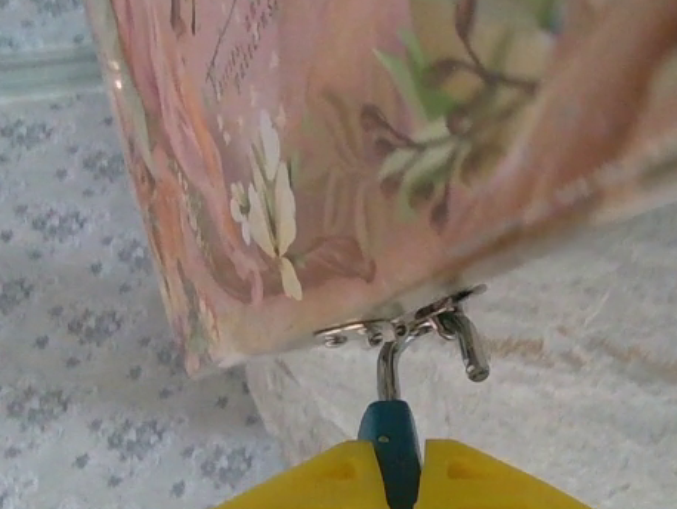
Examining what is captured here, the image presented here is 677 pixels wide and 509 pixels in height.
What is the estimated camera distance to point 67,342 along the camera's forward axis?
0.57 m

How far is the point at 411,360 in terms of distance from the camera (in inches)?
10.39

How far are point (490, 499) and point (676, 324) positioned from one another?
101 mm

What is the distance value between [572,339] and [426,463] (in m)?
0.11

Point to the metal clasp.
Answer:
(422,326)

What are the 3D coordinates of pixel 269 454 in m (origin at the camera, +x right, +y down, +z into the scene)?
(-0.067, 0.197, 0.575)

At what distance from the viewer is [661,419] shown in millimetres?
154

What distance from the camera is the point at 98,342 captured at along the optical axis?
1.894 feet

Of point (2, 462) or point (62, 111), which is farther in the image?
point (62, 111)

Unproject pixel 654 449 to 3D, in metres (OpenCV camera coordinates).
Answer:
(0.091, 0.056, 0.159)

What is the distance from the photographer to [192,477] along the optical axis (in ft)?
1.79

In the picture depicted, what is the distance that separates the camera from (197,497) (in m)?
0.54

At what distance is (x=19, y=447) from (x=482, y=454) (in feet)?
1.79

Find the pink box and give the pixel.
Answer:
(355, 82)

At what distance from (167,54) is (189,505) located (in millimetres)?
496

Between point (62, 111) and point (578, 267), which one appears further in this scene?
point (62, 111)

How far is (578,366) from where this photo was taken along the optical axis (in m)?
0.18

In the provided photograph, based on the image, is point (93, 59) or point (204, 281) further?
point (93, 59)

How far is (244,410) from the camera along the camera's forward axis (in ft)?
1.93
